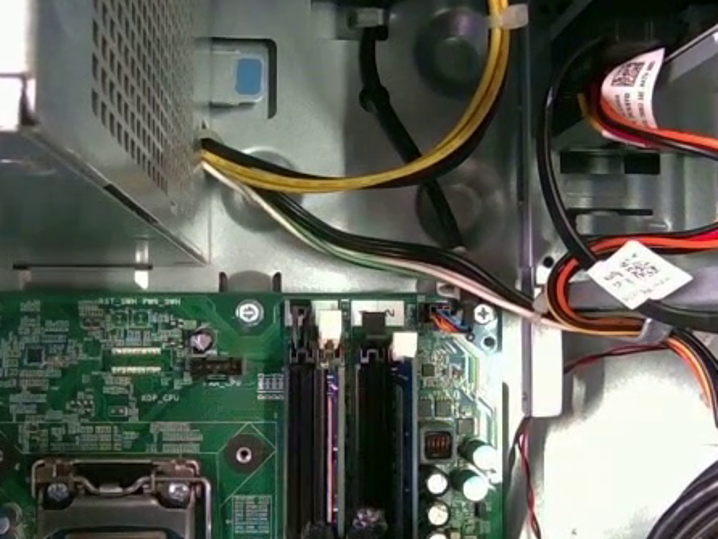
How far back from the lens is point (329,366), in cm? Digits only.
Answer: 18.0
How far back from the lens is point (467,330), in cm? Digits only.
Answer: 18.9
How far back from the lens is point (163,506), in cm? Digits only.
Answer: 18.3
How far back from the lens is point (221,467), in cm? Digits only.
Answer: 18.9
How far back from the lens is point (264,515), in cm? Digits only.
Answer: 19.0
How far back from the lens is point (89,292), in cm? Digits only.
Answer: 18.9
